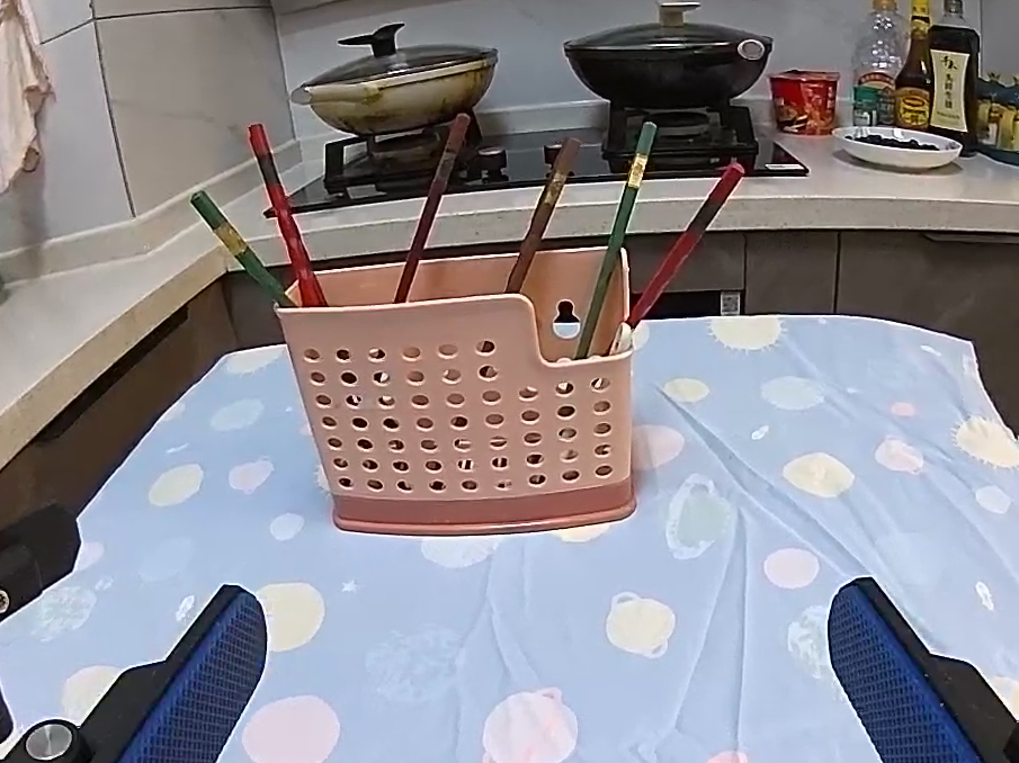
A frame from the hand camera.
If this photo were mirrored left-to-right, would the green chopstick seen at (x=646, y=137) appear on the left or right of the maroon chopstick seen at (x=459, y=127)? Left.
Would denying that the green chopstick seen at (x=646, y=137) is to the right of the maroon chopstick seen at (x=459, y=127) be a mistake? Yes.
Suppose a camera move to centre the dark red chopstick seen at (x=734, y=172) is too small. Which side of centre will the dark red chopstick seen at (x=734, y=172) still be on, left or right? Right.
